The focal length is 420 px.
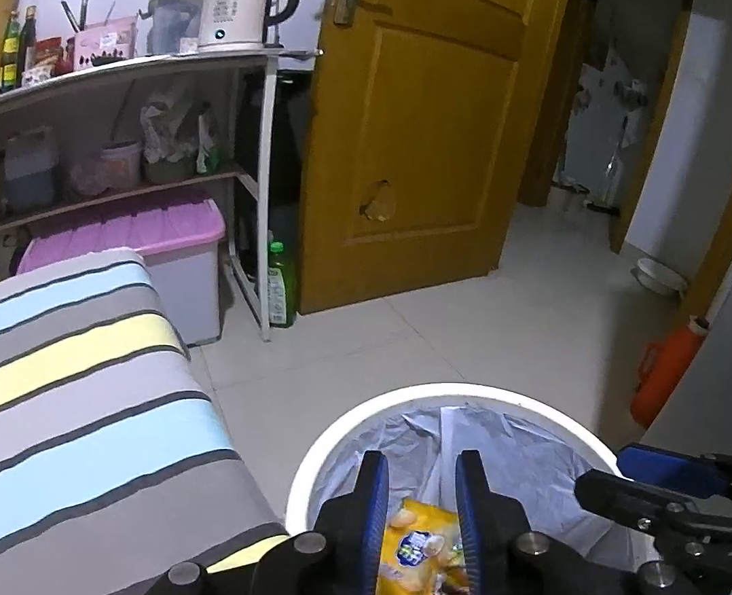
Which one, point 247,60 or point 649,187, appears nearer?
point 247,60

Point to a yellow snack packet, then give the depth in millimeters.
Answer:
[413,552], 291 millimeters

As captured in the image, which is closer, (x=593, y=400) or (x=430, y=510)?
(x=430, y=510)

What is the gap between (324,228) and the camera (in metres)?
1.109

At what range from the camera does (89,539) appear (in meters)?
0.138

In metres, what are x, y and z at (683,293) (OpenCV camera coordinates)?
(1.553, -0.072, 1.631)

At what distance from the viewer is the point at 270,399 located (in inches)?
36.76

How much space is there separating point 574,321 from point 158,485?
1490mm

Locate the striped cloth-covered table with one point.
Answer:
(37, 396)

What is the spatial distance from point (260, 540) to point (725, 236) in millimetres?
1152

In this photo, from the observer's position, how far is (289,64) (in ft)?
3.766

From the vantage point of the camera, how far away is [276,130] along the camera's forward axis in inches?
44.55

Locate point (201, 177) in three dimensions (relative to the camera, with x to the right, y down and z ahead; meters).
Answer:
(-0.450, -0.331, 1.040)

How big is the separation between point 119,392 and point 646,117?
389.0cm

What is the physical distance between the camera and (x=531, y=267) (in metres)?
1.746

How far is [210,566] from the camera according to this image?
0.142 m

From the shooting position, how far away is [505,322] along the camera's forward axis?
4.328 ft

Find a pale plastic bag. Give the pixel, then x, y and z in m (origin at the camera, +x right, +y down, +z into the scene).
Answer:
(408, 445), at (0.033, 0.120, 0.322)

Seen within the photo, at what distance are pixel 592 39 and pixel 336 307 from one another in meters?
2.719

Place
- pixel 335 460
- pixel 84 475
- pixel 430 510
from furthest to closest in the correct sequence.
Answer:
pixel 430 510 → pixel 335 460 → pixel 84 475
